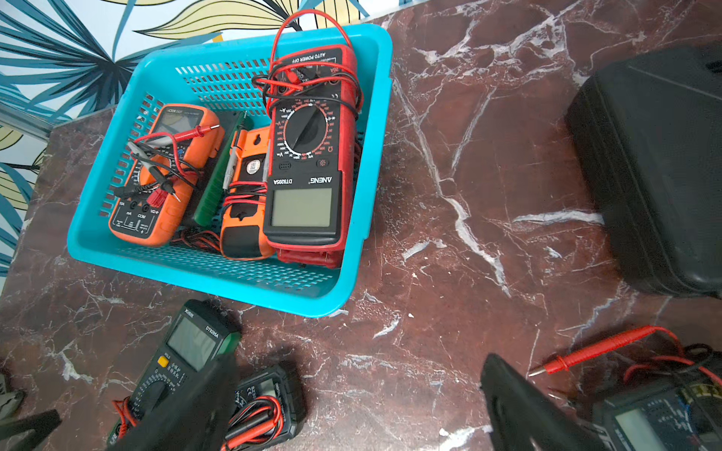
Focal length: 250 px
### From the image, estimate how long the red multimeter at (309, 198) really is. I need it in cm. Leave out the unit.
18.5

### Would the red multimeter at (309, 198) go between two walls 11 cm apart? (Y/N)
Y

